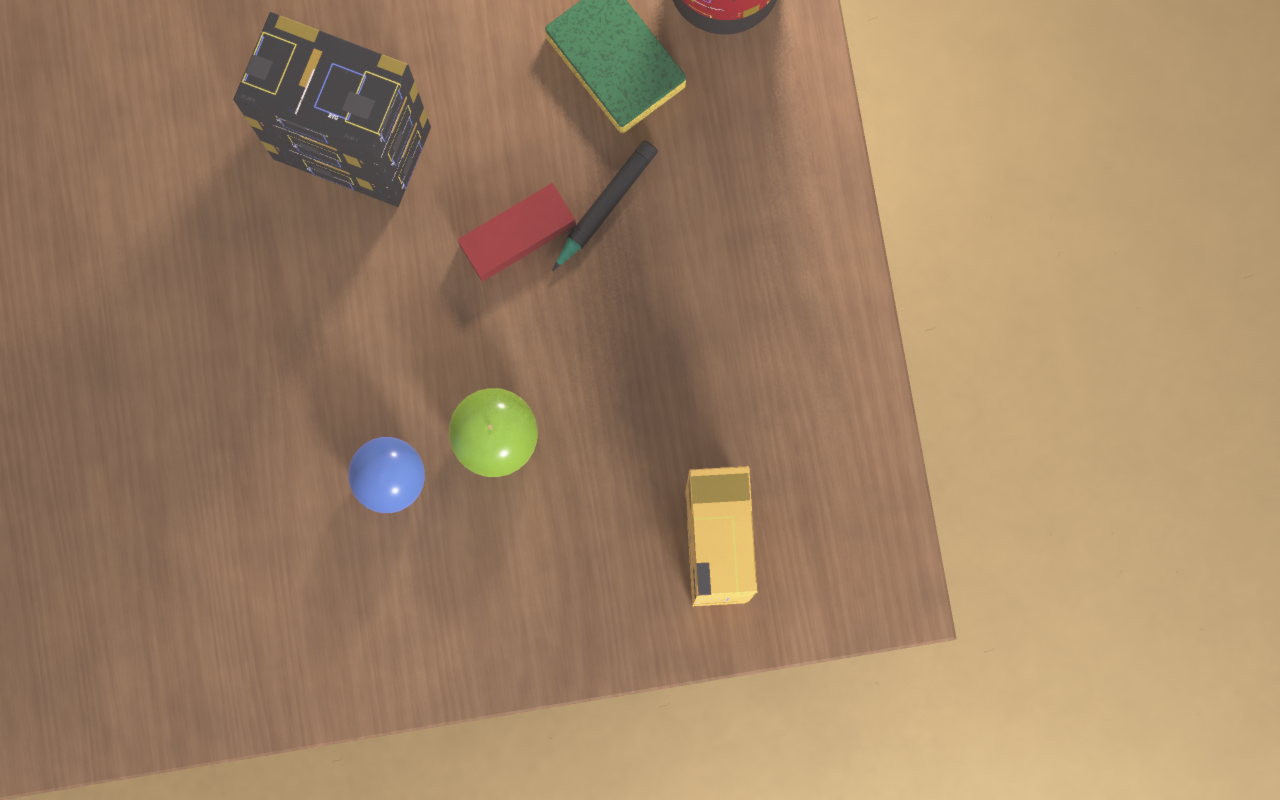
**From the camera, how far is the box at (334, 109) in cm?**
Estimated at 168 cm.

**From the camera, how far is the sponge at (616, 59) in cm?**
Estimated at 185 cm.

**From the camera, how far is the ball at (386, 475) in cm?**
Estimated at 178 cm.

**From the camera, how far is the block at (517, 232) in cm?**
Estimated at 184 cm.

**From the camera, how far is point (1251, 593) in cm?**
Estimated at 258 cm.

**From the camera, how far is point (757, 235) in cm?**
Estimated at 186 cm.

